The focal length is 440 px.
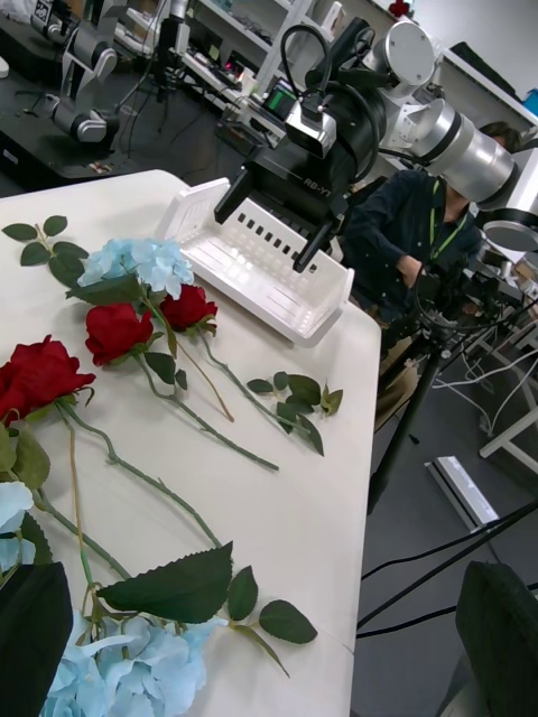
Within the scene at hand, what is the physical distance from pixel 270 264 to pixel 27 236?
0.526 meters

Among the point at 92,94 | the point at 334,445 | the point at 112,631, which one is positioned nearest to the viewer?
the point at 112,631

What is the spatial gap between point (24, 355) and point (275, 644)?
1.209 ft

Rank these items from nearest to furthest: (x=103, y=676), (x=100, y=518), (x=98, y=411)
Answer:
(x=103, y=676) < (x=100, y=518) < (x=98, y=411)

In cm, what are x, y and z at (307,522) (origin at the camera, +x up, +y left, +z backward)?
(-20.7, -5.2, -55.1)

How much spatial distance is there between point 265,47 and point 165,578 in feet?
14.173

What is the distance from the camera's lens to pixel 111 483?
0.447 metres

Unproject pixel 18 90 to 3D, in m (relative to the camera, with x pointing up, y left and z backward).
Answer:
(1.797, 1.656, -2.902)

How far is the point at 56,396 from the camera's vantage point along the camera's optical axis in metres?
0.441

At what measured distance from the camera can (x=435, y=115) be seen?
516mm

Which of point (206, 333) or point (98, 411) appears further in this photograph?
point (206, 333)

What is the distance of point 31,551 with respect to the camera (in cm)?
33.5

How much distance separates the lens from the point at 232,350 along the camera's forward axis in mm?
737

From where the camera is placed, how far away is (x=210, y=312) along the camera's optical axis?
0.700 m

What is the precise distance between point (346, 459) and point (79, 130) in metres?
2.367

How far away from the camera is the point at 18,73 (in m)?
3.138

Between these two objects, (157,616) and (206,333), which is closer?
(157,616)

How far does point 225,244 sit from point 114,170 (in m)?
1.831

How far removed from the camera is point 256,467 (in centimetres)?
57.1

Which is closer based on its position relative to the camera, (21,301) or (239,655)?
(239,655)

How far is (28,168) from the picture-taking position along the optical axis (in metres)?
2.129

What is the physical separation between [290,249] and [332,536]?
0.660 meters

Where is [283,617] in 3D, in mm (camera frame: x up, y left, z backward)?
(-254, -16, -427)
